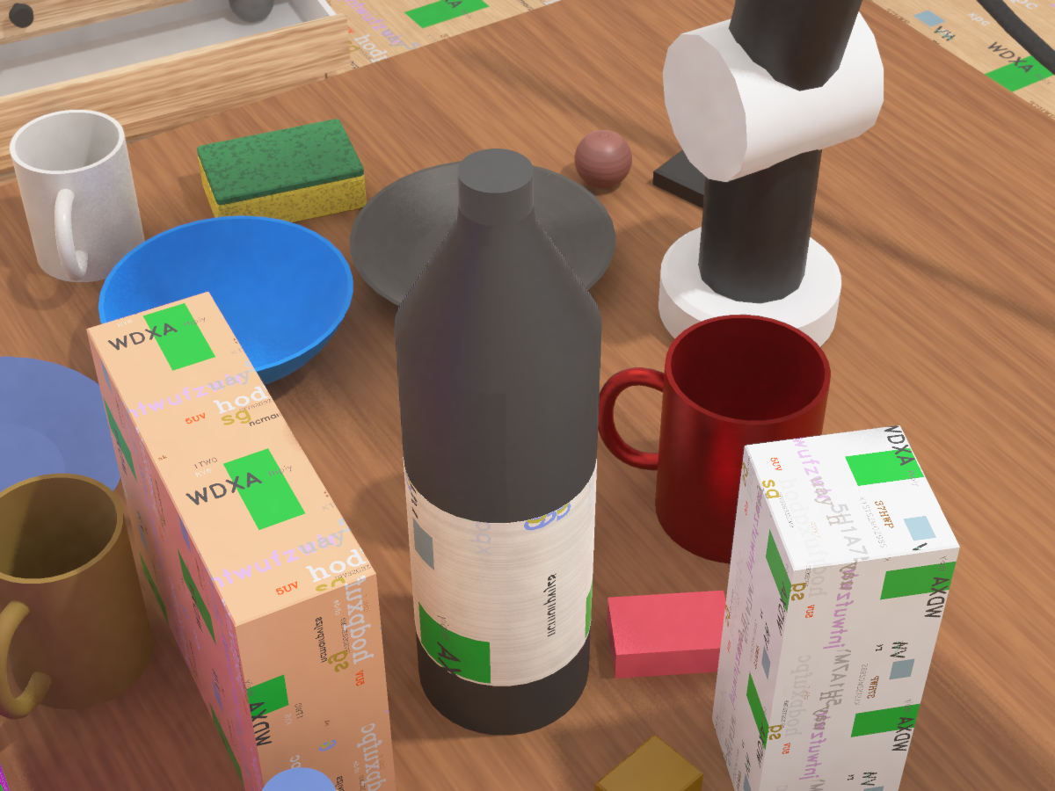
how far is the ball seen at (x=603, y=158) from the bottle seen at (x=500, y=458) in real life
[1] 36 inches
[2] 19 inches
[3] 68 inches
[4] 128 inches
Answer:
2
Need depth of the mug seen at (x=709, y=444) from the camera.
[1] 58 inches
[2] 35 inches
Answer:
2
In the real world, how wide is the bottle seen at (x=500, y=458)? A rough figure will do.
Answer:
3 inches
